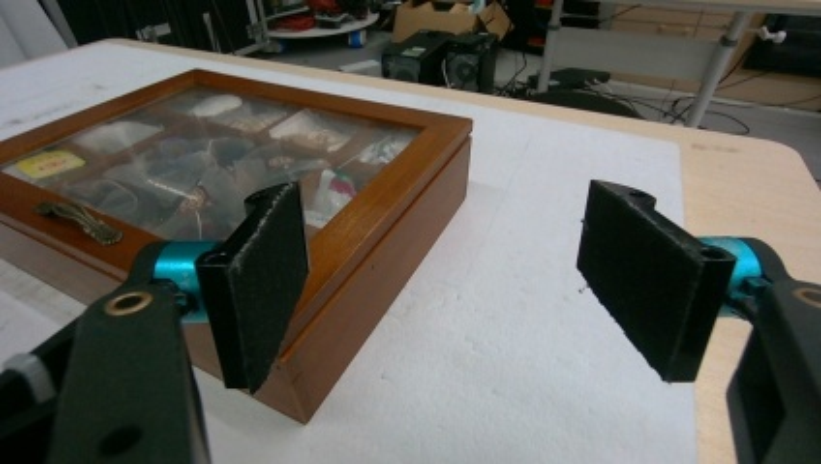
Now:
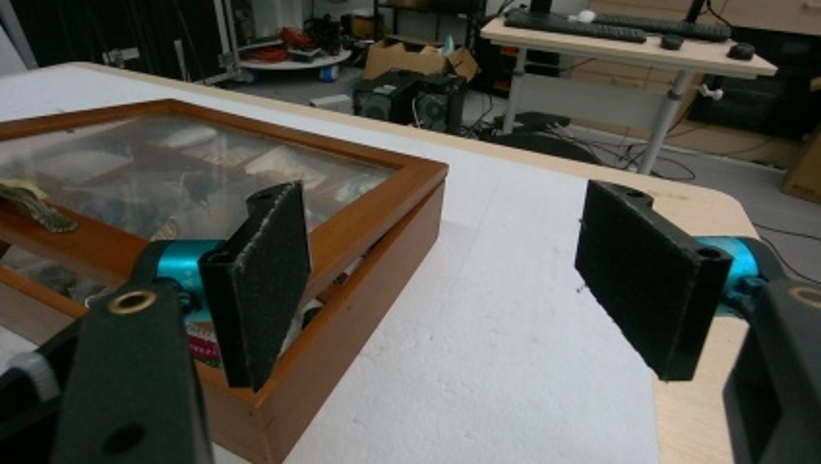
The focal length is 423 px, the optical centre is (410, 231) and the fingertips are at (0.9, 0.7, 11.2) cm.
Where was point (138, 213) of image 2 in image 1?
[167, 181]
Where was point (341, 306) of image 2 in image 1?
[365, 265]
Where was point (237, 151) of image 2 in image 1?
[262, 117]
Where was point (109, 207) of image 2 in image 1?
[140, 176]
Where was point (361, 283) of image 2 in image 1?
[384, 241]
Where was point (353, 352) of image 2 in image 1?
[380, 311]
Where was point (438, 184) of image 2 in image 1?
[461, 145]
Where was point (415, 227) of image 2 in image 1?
[438, 188]
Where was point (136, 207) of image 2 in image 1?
[166, 175]
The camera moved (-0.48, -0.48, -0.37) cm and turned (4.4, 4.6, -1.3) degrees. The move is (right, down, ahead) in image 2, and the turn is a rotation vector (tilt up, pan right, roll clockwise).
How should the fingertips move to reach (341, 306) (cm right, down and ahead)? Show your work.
Same point in image 1: (365, 265)
Lens distortion: small
Corrected for the turn = (365, 265) rotated by (-4.4, -4.6, 1.3) degrees = (329, 297)
Parallax in x = 329 − 341 = -12 px
Pixels from centre = 329 − 410 = -81 px
Depth = (focal length × move right − pixels from centre × move ahead) ÷ parallax = (423 × (-0.48) − (-81) × (-0.37)) ÷ (-12) = (-203.04 − 29.97) ÷ (-12) = -233.01 ÷ (-12) = 19.4 cm
Right of the camera = (x − centre x) × depth ÷ focal length = (341 − 410) × 19.4 ÷ 423 = -3.2 cm
Down from the camera = (y − centre y) × depth ÷ focal length = (306 − 231) × 19.4 ÷ 423 = 3.4 cm
From the fingertips = (right, down, depth) − fingertips = (-3.2, 3.4, 19.4) − (0.9, 0.7, 11.2) = (-4.1, 2.7, 8.2) cm
Would closing now pinch that exact spot? no
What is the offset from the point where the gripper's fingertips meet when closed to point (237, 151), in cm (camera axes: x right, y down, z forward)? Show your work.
Same point in image 1: (262, 117)
Lens distortion: small
Corrected for the turn = (262, 117) rotated by (-4.4, -4.6, 1.3) degrees = (228, 144)
Parallax in x = 228 − 237 = -9 px, too small to triangulate
Depth ≈ 31.0 cm
Right of the camera = (x − centre x) × depth ÷ focal length = (237 − 410) × 31.0 ÷ 423 = -12.7 cm
Down from the camera = (y − centre y) × depth ÷ focal length = (151 − 231) × 31.0 ÷ 423 = -5.9 cm
From the fingertips = (right, down, depth) − fingertips = (-12.7, -5.9, 31.0) − (0.9, 0.7, 11.2) = (-13.6, -6.6, 19.8) cm
Would closing now pinch that exact spot? no
